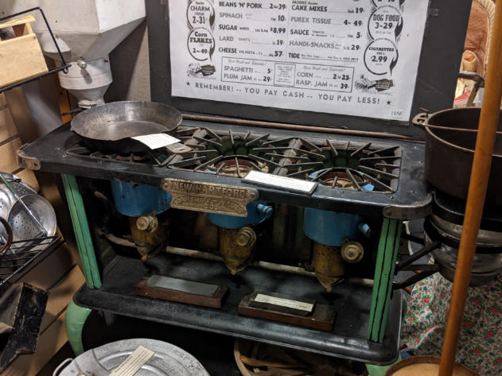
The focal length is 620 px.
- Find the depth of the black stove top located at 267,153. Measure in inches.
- Approximately 56.9 in.
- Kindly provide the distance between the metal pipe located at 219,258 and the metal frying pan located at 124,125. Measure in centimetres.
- I get 41.8 cm.
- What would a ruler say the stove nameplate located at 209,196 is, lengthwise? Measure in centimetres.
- It's 19.5 cm long.
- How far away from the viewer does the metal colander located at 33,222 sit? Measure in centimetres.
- Close to 152.1 cm.
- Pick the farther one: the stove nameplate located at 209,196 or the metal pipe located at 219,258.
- The metal pipe is the more distant one.
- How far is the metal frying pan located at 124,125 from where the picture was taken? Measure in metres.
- Depth: 1.502 m.
